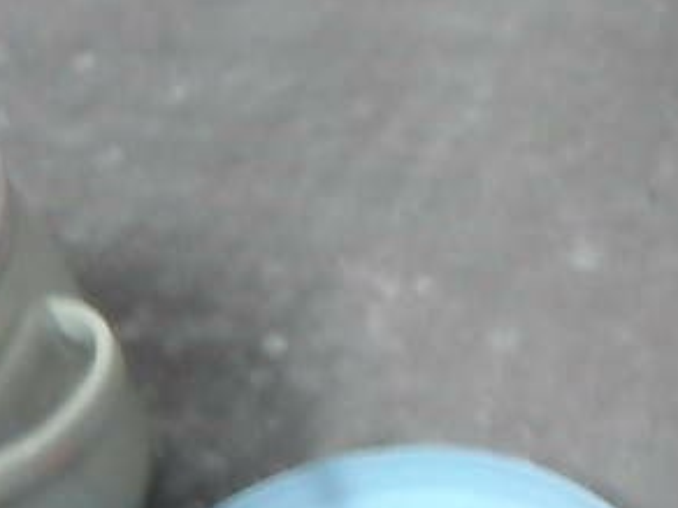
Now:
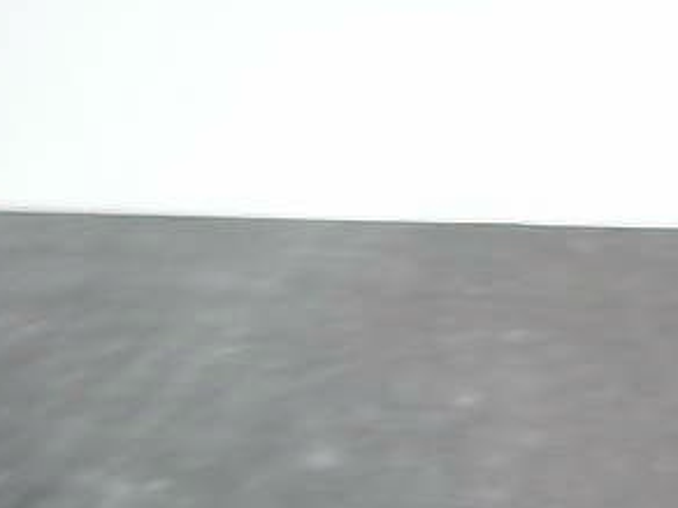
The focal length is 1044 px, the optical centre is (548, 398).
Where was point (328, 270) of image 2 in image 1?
[571, 8]
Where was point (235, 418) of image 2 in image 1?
[492, 205]
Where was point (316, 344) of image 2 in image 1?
[567, 110]
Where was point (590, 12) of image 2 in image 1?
out of view
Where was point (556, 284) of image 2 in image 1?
out of view
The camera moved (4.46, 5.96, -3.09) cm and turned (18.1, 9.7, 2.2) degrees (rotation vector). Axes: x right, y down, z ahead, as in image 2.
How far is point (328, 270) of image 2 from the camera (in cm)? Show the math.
Match in image 1: (571, 8)
Lens distortion: small
With the camera's turn undone = (571, 8) rotated by (-18.1, -9.7, -2.2) degrees = (388, 356)
Shift in y = 356 - 270 = 86 px
Pixels from centre = 356 - 398 = -42 px
Depth = (focal length * move down - pixels from centre * move ahead) / shift = (1044 * 5.96 - (-42) * (-3.09)) / 86 = (6222.24 - 129.78) / 86 = 6092.46 / 86 = 70.8 cm
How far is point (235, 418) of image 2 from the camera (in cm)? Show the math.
Match in image 1: (492, 205)
Lens distortion: small
With the camera's turn undone = (492, 205) rotated by (-18.1, -9.7, -2.2) degrees = (310, 544)
Shift in y = 544 - 418 = 126 px
Pixels from centre = 544 - 398 = 146 px
Depth = (focal length * move down - pixels from centre * move ahead) / shift = (1044 * 5.96 - 146 * (-3.09)) / 126 = (6222.24 - (-451.14)) / 126 = 6673.38 / 126 = 53.0 cm
